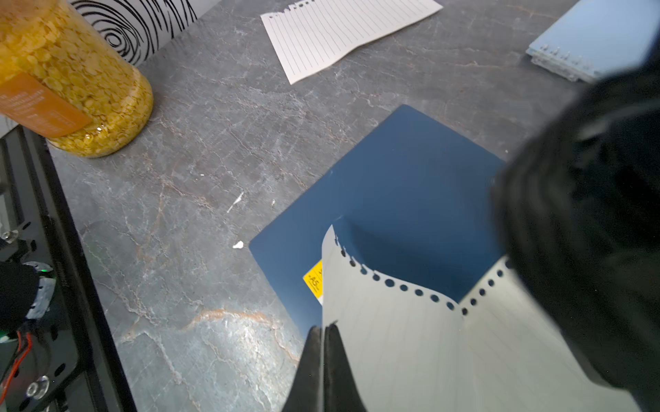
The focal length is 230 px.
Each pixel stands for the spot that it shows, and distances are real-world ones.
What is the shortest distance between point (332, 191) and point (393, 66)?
0.539ft

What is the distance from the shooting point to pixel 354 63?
281mm

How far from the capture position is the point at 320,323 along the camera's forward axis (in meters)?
0.17

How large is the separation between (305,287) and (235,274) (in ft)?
0.23

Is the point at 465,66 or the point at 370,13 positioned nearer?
the point at 465,66

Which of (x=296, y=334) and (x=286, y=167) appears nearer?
(x=296, y=334)

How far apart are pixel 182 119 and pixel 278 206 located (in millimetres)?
192

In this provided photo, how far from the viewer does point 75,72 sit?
0.785ft

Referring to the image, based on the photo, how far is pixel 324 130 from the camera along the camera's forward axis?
0.827ft

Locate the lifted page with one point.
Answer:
(393, 339)

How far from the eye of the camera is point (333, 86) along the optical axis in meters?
0.27

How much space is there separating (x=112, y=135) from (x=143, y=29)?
0.812 ft

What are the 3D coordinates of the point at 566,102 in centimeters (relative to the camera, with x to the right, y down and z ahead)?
(22.3, -8.8, 21.1)

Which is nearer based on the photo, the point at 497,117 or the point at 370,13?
the point at 497,117

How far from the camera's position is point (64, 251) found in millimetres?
257

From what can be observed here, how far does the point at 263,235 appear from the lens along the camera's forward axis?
214mm

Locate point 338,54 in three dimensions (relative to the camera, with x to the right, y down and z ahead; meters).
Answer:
(0.019, -0.176, 0.290)

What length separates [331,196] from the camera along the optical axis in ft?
0.70
